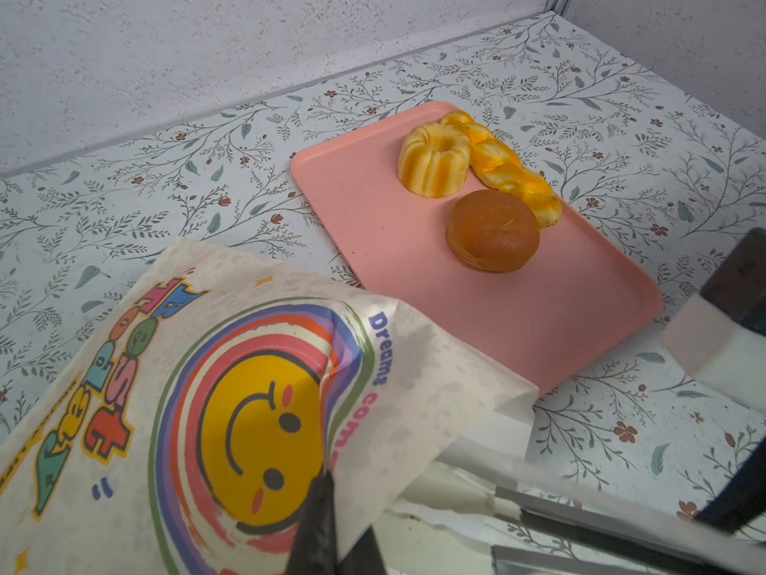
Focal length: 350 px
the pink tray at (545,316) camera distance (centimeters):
36
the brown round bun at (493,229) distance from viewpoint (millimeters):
363
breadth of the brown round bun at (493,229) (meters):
0.09
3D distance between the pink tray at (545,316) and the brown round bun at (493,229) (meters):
0.10
